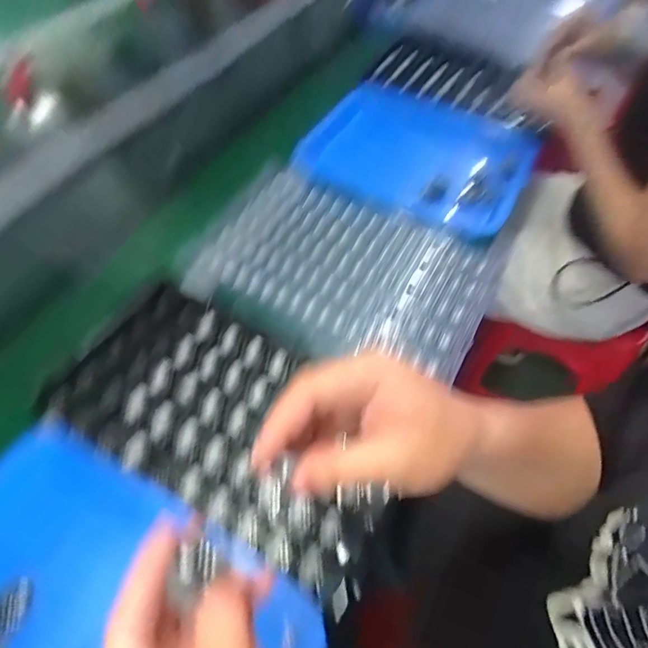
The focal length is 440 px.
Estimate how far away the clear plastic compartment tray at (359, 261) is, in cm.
57.2
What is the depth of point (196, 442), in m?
0.438
